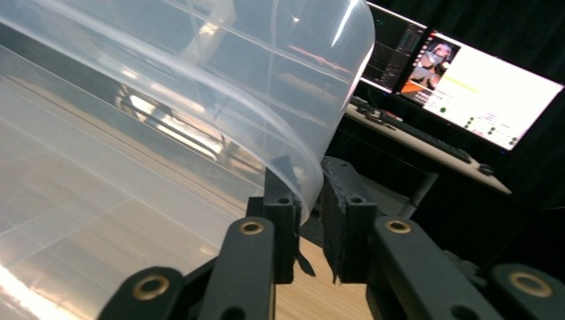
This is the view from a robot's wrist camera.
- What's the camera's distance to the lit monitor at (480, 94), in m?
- Somewhere near 1.391 m.
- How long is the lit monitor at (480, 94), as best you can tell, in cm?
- It's 62.2 cm long.
